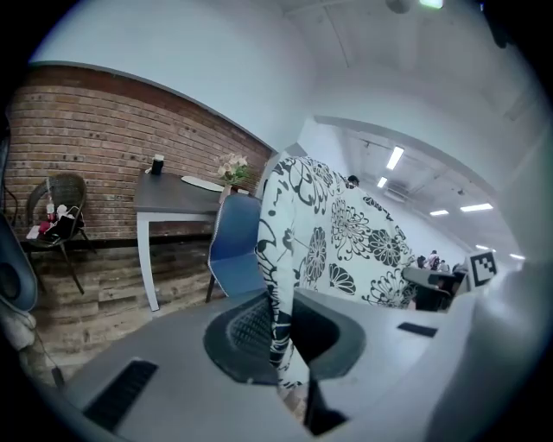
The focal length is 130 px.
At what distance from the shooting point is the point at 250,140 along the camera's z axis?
1.212 meters

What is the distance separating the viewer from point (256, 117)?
1.059 meters

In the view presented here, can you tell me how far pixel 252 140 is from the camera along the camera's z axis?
48.61 inches

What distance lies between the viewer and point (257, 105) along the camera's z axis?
98.2 cm

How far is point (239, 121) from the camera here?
3.188ft

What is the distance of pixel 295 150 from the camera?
1567 millimetres

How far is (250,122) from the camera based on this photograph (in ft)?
3.436
